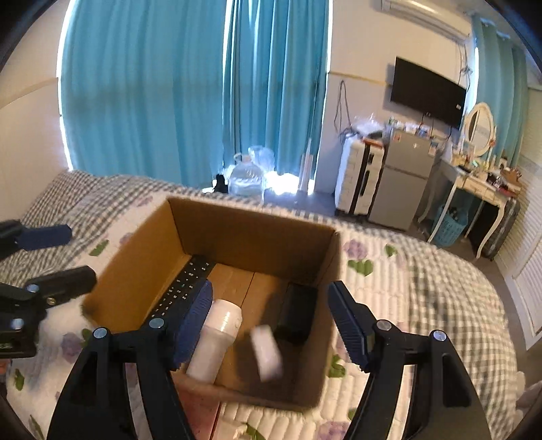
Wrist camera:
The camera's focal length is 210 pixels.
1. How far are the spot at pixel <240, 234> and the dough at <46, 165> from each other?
not visible
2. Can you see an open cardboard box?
yes
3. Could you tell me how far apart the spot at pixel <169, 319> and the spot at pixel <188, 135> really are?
163.1 cm
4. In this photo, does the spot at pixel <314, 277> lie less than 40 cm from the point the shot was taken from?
yes
